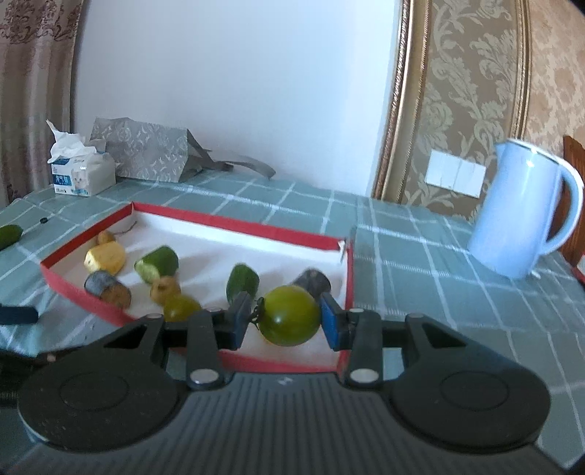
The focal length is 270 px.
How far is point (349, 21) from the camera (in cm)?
57.4
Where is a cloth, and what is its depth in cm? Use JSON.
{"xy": [413, 262], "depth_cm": 37.0}
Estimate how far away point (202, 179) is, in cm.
57.7
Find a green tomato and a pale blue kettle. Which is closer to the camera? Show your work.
Green tomato: pixel (289, 320), depth ≈ 12.1 cm
Pale blue kettle: pixel (508, 241), depth ≈ 34.9 cm
Compare the depths: 12.1 < 34.9
Answer: green tomato
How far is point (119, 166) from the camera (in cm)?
52.1
